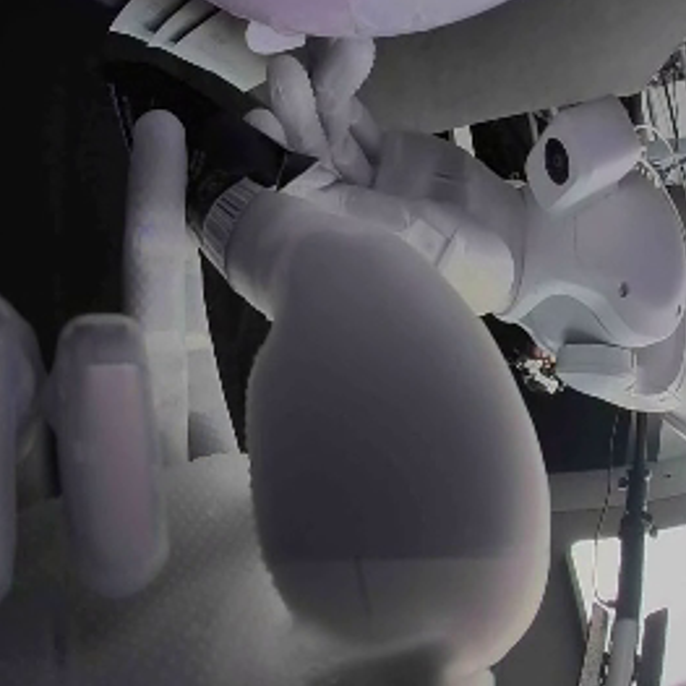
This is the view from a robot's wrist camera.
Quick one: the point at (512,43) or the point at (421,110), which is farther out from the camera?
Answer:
The point at (421,110) is further away.
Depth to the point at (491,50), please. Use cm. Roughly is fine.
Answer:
Roughly 36 centimeters from the viewpoint.
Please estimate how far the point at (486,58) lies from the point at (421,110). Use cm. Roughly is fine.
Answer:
About 14 centimeters, straight-line.
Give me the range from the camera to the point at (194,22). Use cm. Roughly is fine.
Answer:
The point at (194,22) sits about 22 centimeters away.
